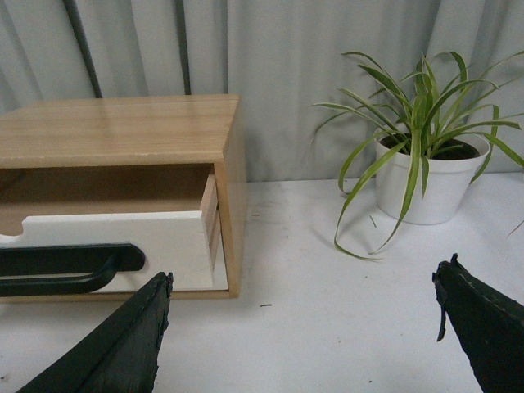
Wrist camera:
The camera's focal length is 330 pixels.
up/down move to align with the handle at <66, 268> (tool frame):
Down 12 cm.
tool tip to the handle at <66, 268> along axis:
13 cm.
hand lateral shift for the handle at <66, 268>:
Left 17 cm.
